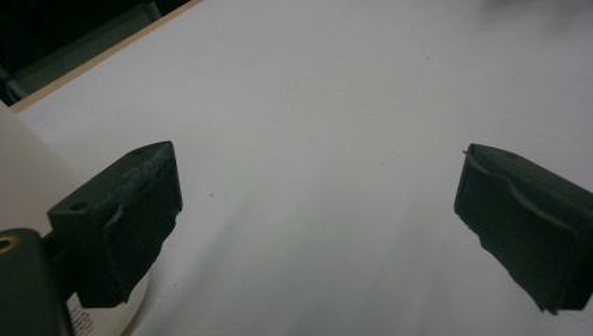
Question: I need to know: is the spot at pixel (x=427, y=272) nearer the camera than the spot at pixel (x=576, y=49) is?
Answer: Yes

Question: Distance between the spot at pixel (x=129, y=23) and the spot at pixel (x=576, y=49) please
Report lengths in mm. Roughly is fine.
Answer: Approximately 1839 mm.

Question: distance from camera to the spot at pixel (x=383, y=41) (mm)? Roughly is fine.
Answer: Maybe 263 mm.

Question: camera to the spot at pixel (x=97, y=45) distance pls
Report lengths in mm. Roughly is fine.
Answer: Close to 1487 mm.

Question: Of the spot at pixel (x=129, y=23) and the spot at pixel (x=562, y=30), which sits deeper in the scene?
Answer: The spot at pixel (x=129, y=23) is the farther one.

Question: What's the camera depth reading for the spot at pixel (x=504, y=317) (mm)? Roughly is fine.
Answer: Close to 107 mm.

